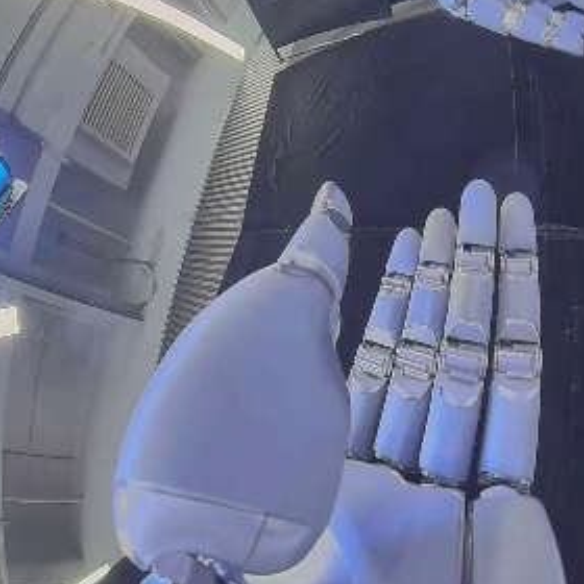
Can you tell if pixel (144, 249) is more than 4 metres away from the camera?
A. Yes B. No
=> B
Can you tell if pixel (301, 151) is more than 0.46 metres away from the camera?
A. No B. Yes
=> B
Can you tell if pixel (107, 195) is more than 1.3 metres away from the camera?
A. No B. Yes
=> B
Can you tell if pixel (505, 163) is more than 1 metre away from the camera?
A. Yes B. No
=> B
Can you tell if pixel (261, 109) is more than 3.1 metres away from the camera?
A. No B. Yes
=> A
Can you tell if pixel (297, 74) is more than 0.5 metres away from the camera?
A. Yes B. No
=> A
How far into the scene is pixel (174, 282), counting from the camera?
A. 0.78 metres B. 1.56 metres C. 3.12 metres D. 6.25 metres
=> B
